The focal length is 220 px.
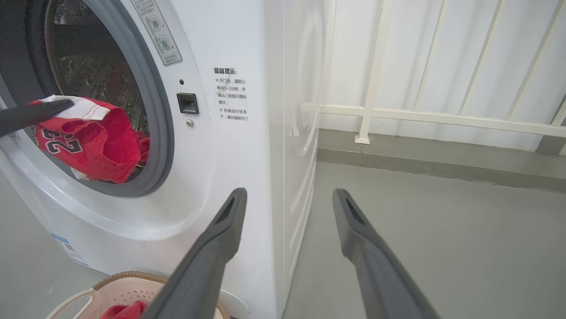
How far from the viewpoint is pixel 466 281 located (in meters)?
0.560

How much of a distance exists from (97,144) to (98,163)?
28 mm

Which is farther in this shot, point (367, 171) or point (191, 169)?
point (367, 171)

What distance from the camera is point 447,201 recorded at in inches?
33.18

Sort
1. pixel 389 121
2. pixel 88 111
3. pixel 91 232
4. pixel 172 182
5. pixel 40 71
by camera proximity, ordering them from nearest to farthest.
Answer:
pixel 88 111 < pixel 172 182 < pixel 40 71 < pixel 91 232 < pixel 389 121

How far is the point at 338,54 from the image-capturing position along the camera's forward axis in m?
1.034

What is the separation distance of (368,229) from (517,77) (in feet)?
4.458

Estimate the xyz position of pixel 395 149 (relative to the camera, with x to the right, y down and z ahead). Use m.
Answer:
(0.565, -0.138, 1.075)

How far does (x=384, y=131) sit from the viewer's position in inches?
47.79

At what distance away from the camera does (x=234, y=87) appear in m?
0.197

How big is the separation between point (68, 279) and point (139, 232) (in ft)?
1.337

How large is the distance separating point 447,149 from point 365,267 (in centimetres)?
128.9

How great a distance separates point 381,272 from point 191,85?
0.242m

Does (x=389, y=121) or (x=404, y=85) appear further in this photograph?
(x=389, y=121)

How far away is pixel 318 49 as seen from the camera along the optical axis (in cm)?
42.6

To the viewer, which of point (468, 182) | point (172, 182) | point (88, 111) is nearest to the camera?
point (88, 111)

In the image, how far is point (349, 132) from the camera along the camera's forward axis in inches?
48.56

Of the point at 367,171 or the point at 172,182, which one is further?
the point at 367,171

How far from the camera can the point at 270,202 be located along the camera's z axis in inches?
10.32

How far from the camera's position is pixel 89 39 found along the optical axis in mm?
499

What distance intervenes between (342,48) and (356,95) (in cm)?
23.1

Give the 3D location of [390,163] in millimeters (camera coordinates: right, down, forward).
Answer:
(518, -67, 1031)

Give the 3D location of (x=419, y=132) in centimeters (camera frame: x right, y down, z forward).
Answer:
(75.2, -24.5, 116.9)
